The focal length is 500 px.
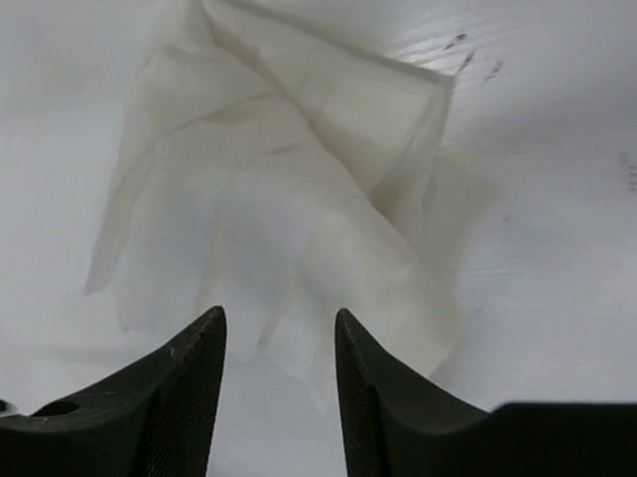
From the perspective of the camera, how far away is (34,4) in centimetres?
33.8

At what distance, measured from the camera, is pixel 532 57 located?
23.1 centimetres

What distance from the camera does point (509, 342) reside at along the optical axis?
293 mm

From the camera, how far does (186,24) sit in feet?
0.960

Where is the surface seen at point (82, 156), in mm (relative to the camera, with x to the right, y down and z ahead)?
(-182, -64, 378)

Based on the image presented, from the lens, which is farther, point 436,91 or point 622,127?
point 436,91

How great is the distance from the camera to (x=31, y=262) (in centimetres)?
46.8

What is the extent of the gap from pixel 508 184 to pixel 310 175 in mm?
101

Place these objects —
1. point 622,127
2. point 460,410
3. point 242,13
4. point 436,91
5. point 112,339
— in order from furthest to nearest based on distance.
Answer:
point 112,339
point 242,13
point 436,91
point 622,127
point 460,410

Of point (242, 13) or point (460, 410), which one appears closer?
point (460, 410)

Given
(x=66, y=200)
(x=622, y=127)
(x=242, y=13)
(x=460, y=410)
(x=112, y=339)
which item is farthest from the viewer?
(x=112, y=339)

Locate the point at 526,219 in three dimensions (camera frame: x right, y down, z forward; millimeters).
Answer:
(107, -10, 261)

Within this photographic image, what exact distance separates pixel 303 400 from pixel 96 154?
0.247m

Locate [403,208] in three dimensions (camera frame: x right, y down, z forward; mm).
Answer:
(48, -17, 285)

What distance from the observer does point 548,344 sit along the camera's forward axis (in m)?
0.283

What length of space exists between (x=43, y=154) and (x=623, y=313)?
42.0cm

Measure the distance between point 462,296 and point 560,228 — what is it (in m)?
0.066

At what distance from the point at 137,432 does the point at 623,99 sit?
0.785 ft

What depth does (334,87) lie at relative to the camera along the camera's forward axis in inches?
10.79

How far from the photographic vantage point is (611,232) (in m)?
0.246

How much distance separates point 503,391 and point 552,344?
0.154 feet

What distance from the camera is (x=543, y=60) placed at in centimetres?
23.0

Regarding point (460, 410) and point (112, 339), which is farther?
point (112, 339)
